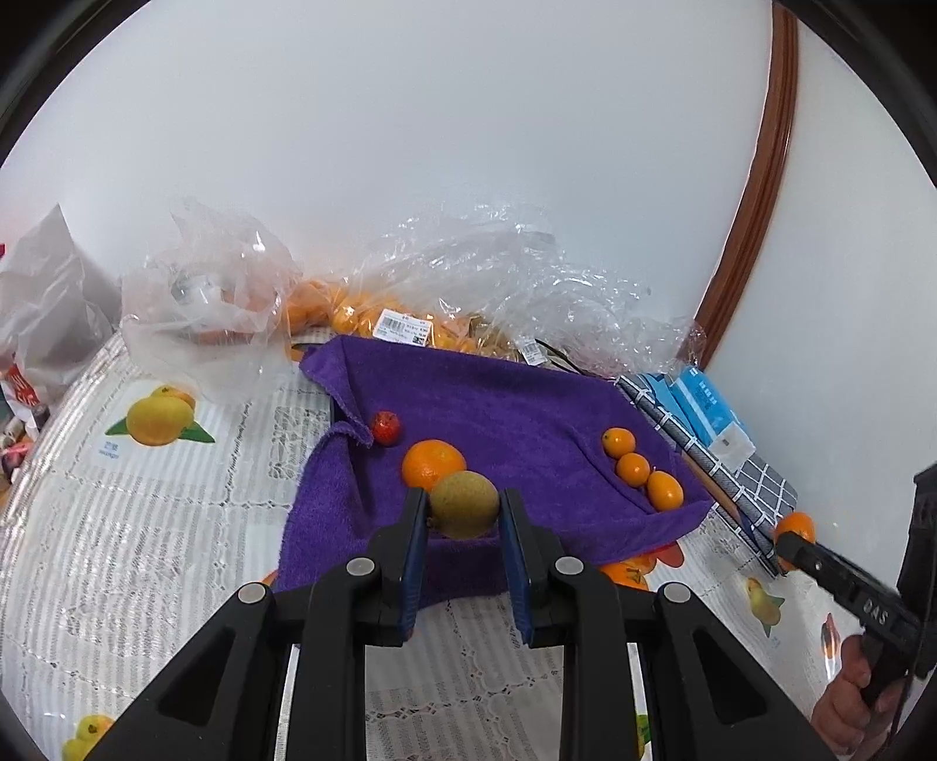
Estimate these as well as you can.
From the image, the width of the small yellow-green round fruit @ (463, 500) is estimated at 0.9 inches.
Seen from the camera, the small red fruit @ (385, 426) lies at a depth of 9.6 inches.
